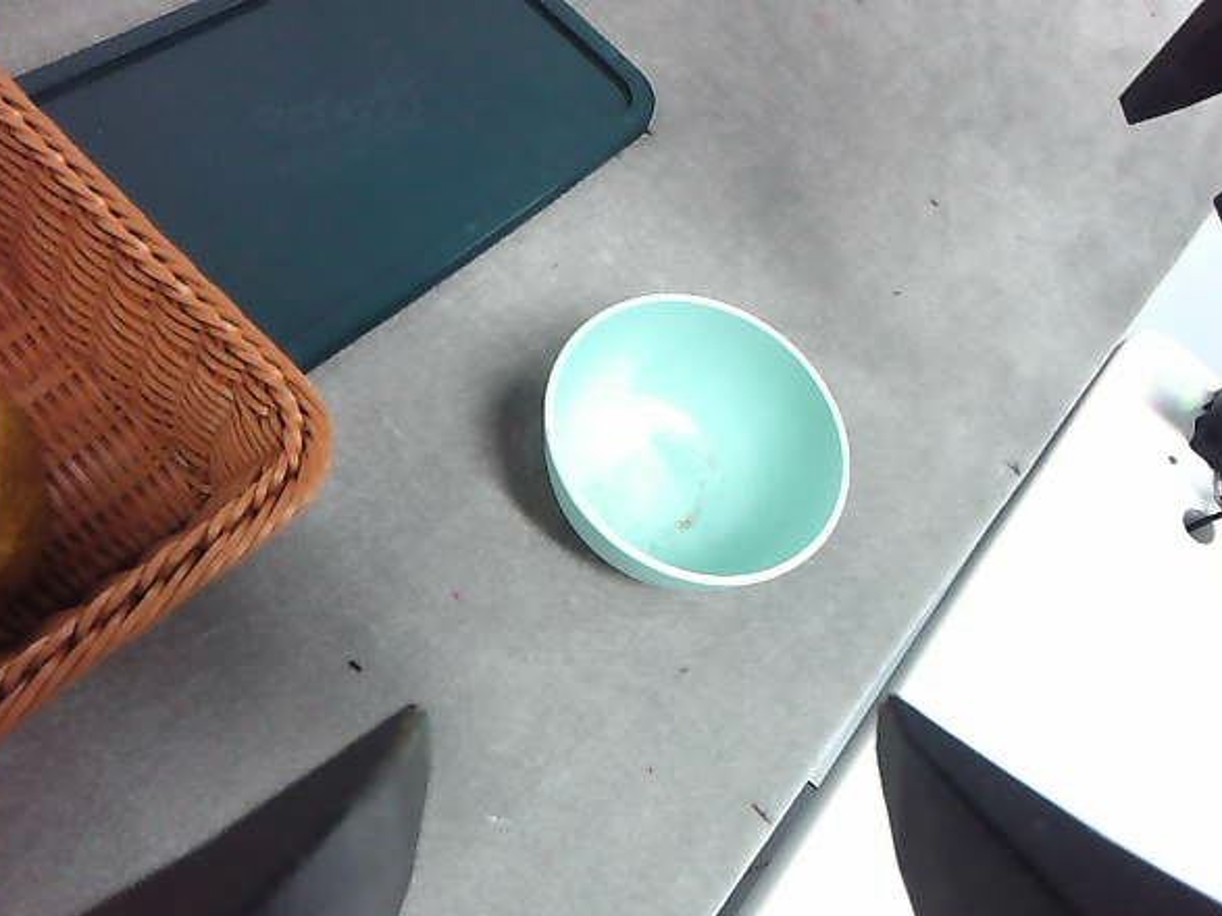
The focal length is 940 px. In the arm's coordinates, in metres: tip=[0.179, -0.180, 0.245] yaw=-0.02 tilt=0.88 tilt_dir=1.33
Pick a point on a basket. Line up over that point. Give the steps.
Basket: at (123, 415)
Going straight down, the gripper lands at: (489, 898)
Gap right in the picture ~ -0.142 m
Gap up in the picture ~ 0.152 m
Picture right, in the arm's axes = (cos(yaw), sin(yaw)) = (cos(-0.02), sin(-0.02)) = (1.000, -0.020)
Picture up, in the arm's axes = (-sin(yaw), cos(yaw)) = (0.020, 1.000)
Move = gap right * picture right + gap up * picture up = -0.142 * (1.000, -0.020) + 0.152 * (0.020, 1.000) = (-0.139, 0.155) m
Goal = tip + move = (0.179, -0.180) + (-0.139, 0.155) = (0.040, -0.025) m
Distance to move = sqrt((-0.139)**2 + 0.155**2) = 0.208 m
Lined up before moving (within 0.02 m)? 0.208 >= 0.02, so no
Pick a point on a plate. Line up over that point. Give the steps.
Plate: at (327, 169)
Going straight down, the gripper lands at: (489, 898)
Gap right in the picture ~ -0.093 m
Gap up in the picture ~ 0.283 m
Picture right, in the arm's axes = (cos(yaw), sin(yaw)) = (cos(-0.02), sin(-0.02)) = (1.000, -0.020)
Picture up, in the arm's axes = (-sin(yaw), cos(yaw)) = (0.020, 1.000)
Move = gap right * picture right + gap up * picture up = -0.093 * (1.000, -0.020) + 0.283 * (0.020, 1.000) = (-0.087, 0.285) m
Goal = tip + move = (0.179, -0.180) + (-0.087, 0.285) = (0.092, 0.105) m
Distance to move = sqrt((-0.087)**2 + 0.285**2) = 0.298 m
Lined up before moving (within 0.02 m)? 0.298 >= 0.02, so no
